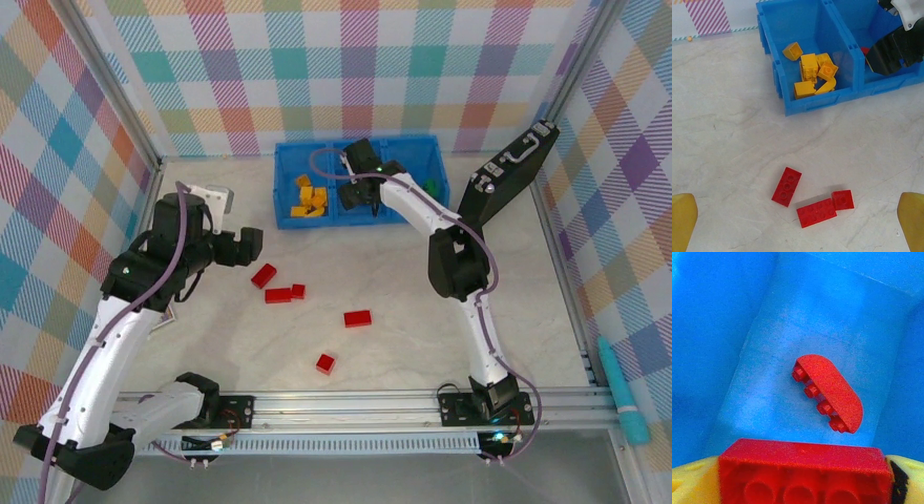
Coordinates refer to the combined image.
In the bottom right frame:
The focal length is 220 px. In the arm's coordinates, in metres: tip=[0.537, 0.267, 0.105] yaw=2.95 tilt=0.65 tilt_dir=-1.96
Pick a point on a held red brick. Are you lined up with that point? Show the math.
Held red brick: pixel (804, 468)
Spot straight below the gripper: (804, 467)
Gap right in the picture ≈ -0.004 m
Gap up in the picture ≈ 0.003 m
Picture right, in the arm's axes = (cos(yaw), sin(yaw)) = (cos(2.95), sin(2.95)) = (-0.982, 0.190)
Picture up, in the arm's axes = (-sin(yaw), cos(yaw)) = (-0.190, -0.982)
Move = gap right · picture right + gap up · picture up = -0.004 · (-0.982, 0.190) + 0.003 · (-0.190, -0.982) = (0.003, -0.004) m
Target = tip + move = (0.537, 0.267) + (0.003, -0.004) = (0.540, 0.263) m
Length of the move = √(0.003² + (-0.004)²) = 0.005 m
Lined up (within 0.02 m)? 0.005 < 0.02, so yes
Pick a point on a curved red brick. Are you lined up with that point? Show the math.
Curved red brick: pixel (829, 393)
Spot straight below the gripper: (804, 467)
Gap right in the picture ≈ 0.023 m
Gap up in the picture ≈ 0.039 m
Picture right, in the arm's axes = (cos(yaw), sin(yaw)) = (cos(2.95), sin(2.95)) = (-0.982, 0.190)
Picture up, in the arm's axes = (-sin(yaw), cos(yaw)) = (-0.190, -0.982)
Move = gap right · picture right + gap up · picture up = 0.023 · (-0.982, 0.190) + 0.039 · (-0.190, -0.982) = (-0.030, -0.034) m
Target = tip + move = (0.537, 0.267) + (-0.030, -0.034) = (0.507, 0.233) m
Length of the move = √((-0.030)² + (-0.034)²) = 0.045 m
Lined up (within 0.02 m)? 0.045 ≥ 0.02, so no
